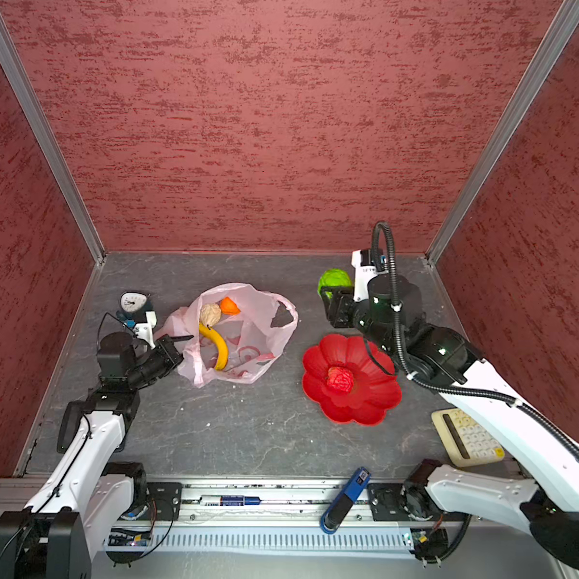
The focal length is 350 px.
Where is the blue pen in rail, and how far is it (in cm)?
(213, 500), 74.7 cm
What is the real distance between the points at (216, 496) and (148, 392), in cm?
30.4
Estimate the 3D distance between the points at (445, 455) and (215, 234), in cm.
90.3
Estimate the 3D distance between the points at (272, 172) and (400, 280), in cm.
61.6
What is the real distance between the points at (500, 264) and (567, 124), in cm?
34.6
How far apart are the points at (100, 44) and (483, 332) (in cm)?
123.5
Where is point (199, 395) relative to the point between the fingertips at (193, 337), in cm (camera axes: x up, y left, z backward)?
-16.4, -0.1, -9.4
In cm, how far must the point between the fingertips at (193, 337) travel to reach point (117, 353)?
22.3
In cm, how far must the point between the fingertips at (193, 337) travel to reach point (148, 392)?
22.3
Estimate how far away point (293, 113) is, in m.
0.883
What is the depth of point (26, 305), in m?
0.875
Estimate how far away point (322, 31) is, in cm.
75.0
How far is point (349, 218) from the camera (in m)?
1.154
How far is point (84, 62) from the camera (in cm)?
80.2
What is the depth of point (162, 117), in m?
0.894
